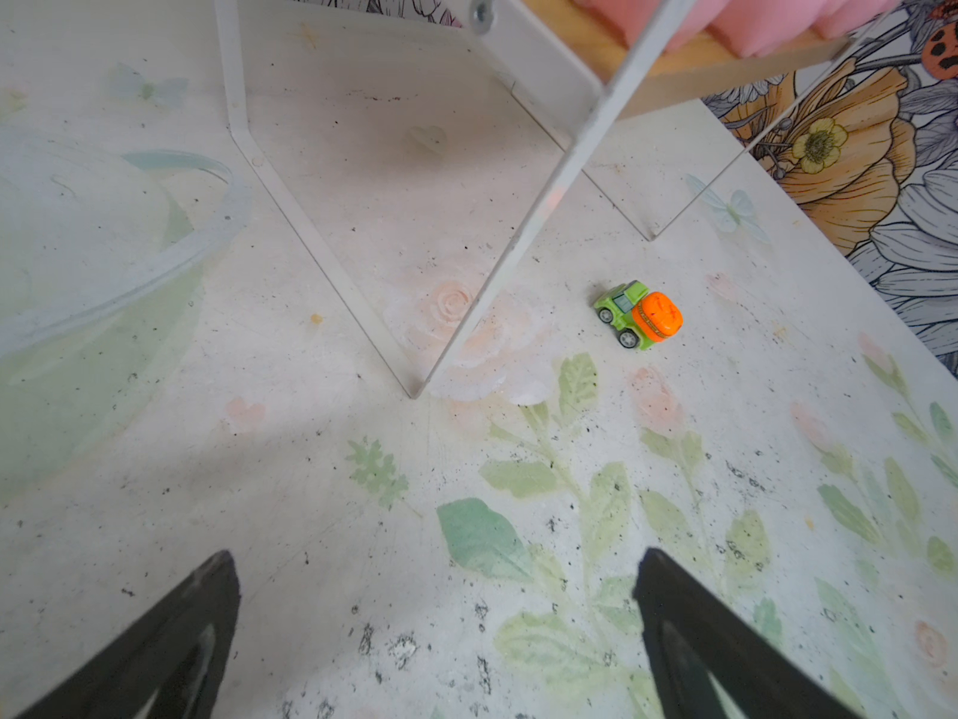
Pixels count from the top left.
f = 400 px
What does the orange-and-green car measure across? A rough figure will do. Use a full sentence. -> From the image, the width of the orange-and-green car is estimated at 46 mm.
